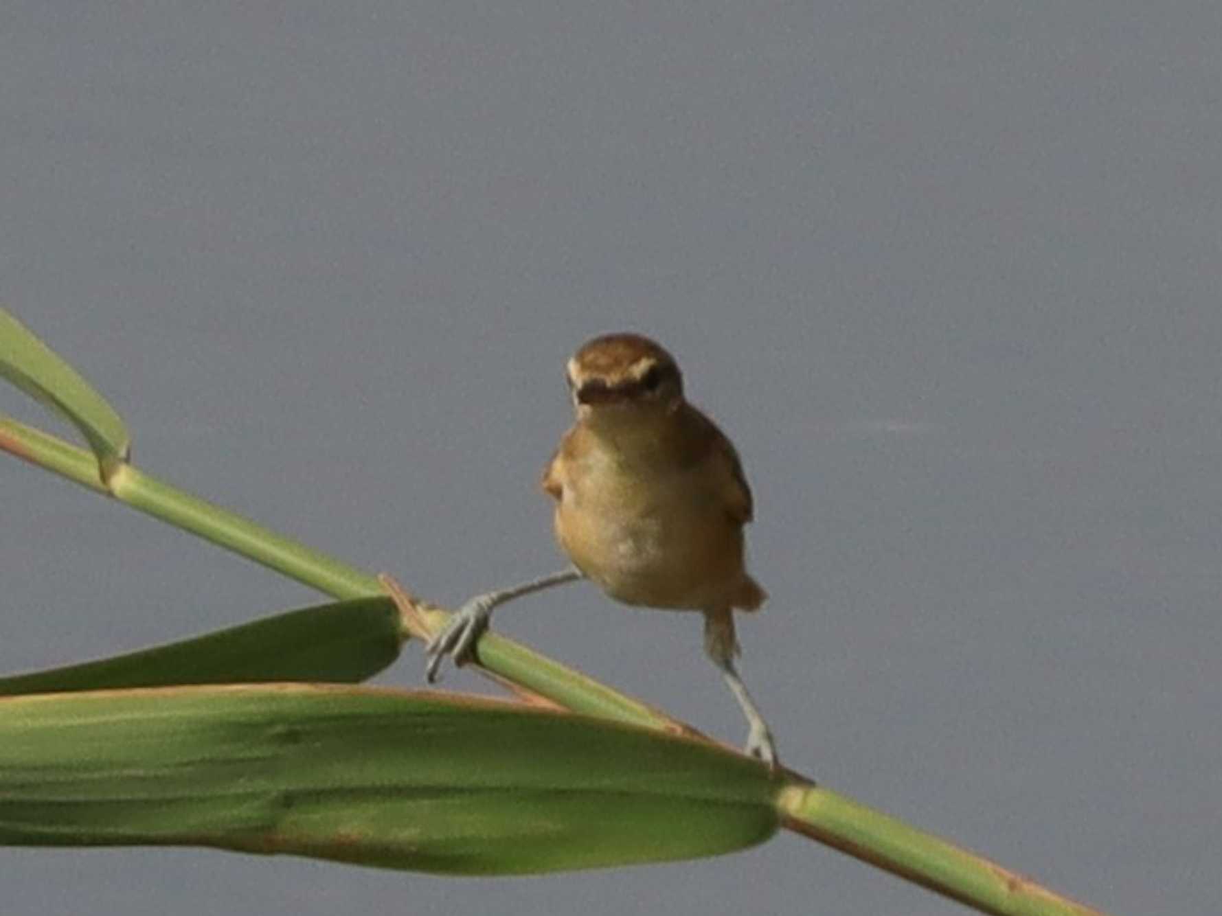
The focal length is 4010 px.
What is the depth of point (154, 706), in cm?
47.1
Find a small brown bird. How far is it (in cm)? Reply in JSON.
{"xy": [641, 511], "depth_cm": 64.4}
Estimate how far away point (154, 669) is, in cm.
51.2
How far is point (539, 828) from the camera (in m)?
0.49
